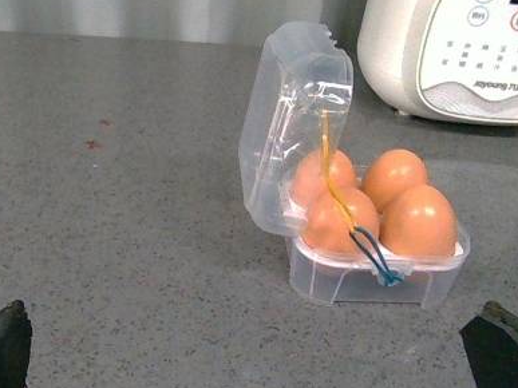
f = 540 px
1. How wide is the egg at [419, 221] from the gripper's point of view, in centimetres? Digits only.
3.9
2. The egg at [419, 221] is how far from the camera, in centimetres? Digits only.
29.2
